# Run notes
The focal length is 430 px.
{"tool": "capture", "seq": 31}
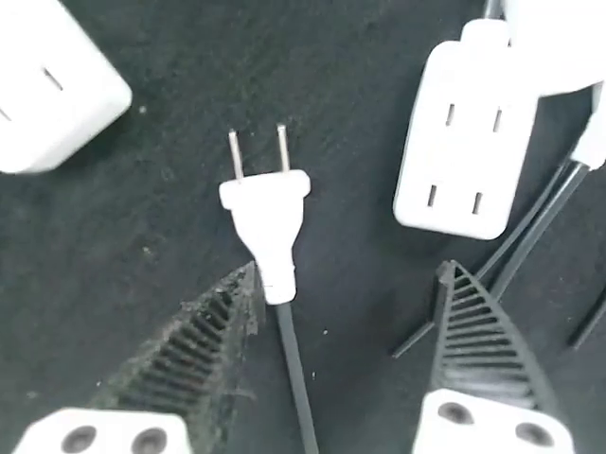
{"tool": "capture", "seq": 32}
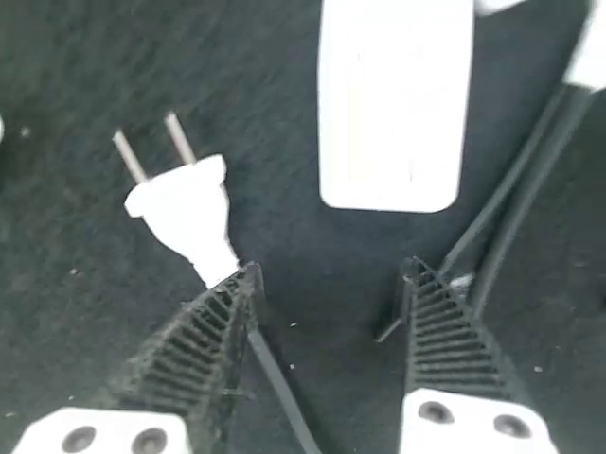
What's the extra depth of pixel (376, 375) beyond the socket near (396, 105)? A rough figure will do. Approx. 2 inches
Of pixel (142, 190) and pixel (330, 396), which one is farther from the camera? Pixel (330, 396)
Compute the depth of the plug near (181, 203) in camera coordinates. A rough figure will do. Approx. 5 inches
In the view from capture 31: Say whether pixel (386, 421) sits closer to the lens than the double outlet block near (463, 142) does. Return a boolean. False
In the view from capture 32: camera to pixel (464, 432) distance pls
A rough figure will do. Approx. 3 inches
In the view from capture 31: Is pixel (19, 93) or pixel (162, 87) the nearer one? Pixel (19, 93)
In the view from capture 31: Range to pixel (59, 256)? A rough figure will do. Approx. 5 inches
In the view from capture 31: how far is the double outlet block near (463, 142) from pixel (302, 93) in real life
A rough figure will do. Approx. 2 inches
